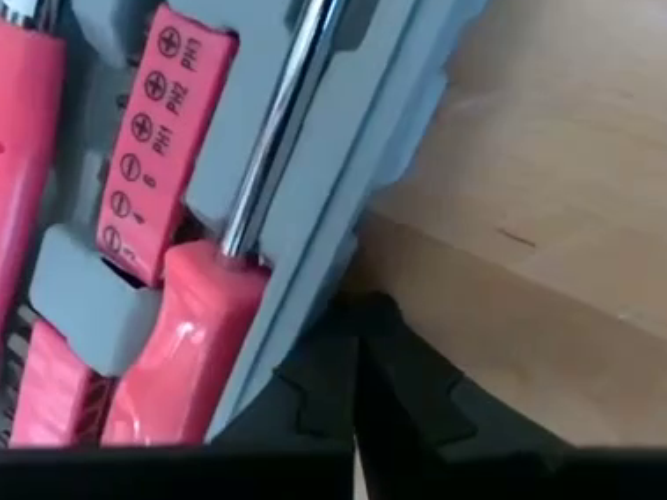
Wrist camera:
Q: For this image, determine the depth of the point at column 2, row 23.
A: Somewhere near 9.7 centimeters.
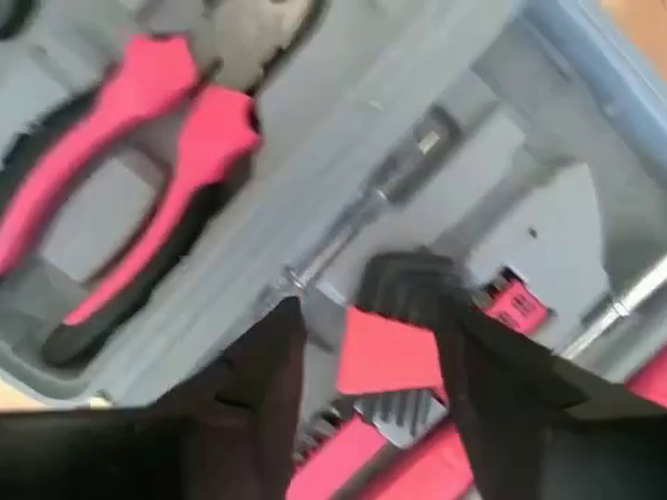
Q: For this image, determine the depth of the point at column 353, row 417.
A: Somewhere near 15.9 centimeters.
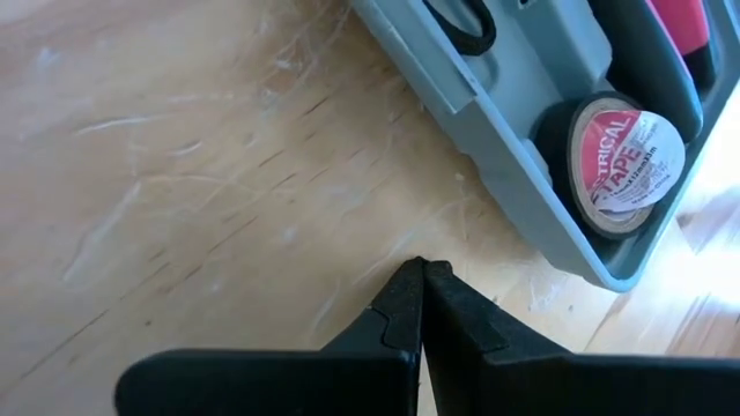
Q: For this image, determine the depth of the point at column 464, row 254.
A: Somewhere near 11.4 centimeters.
